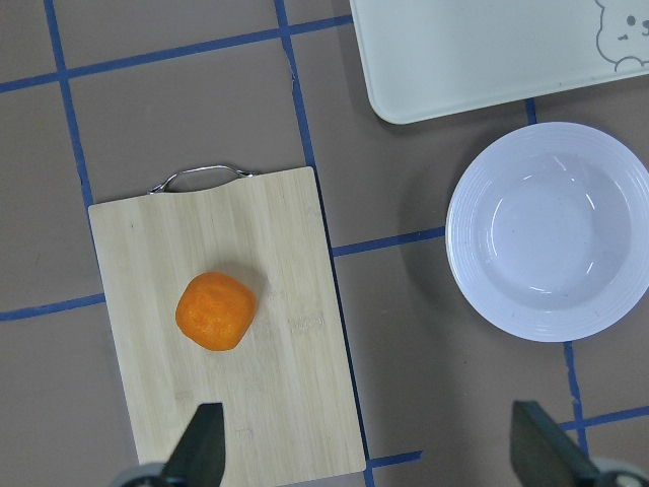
Depth of the surface at (624, 136) from the viewer? (in mm) Number only.
504
Estimate how far from the lens the surface at (423, 216) is. (in mm) Number only.
506
How far is the surface at (177, 44) away from the surface at (423, 216)? (in mm) Number only.
316
I'd like the distance from the camera to the surface at (370, 51). (in mm) Number only.
493
Q: distance between the surface at (502, 28) and the surface at (422, 92)? (in mm) Number only.
107
How far from the camera would you say the surface at (177, 44) is? (in mm) Number only.
493
depth from camera for the surface at (422, 92)
(in mm) Number only.
495
How far apart are the surface at (624, 136) and the surface at (370, 51) in real space, point to point? (in mm) Number only.
287
